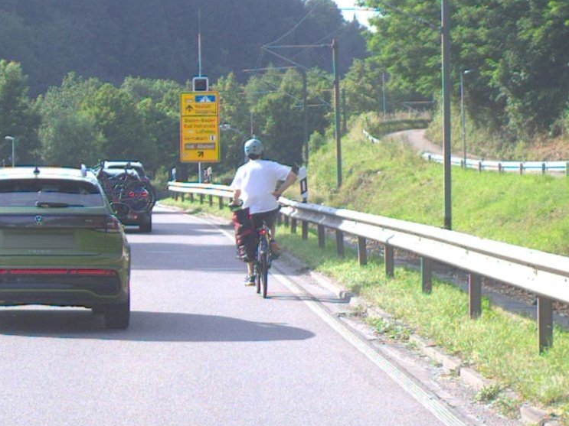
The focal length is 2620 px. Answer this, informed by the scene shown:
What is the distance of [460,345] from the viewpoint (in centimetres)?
2078

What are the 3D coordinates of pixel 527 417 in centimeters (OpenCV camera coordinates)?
(145, 122, 1578)

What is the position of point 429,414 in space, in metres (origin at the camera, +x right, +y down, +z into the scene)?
(0.89, 1.23, 16.16)

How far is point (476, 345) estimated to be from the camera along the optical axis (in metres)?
20.0

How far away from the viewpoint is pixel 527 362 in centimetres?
1774

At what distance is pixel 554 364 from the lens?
57.7ft

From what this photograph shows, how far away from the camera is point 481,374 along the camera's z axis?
18.8m

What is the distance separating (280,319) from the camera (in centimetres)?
2572

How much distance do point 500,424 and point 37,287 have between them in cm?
791

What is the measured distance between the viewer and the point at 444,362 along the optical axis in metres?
20.4

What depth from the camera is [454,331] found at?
2181cm

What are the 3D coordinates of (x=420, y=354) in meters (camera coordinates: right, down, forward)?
(1.09, 1.13, 21.09)

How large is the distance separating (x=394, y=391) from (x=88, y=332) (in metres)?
6.38

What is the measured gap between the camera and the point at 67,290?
22650 millimetres
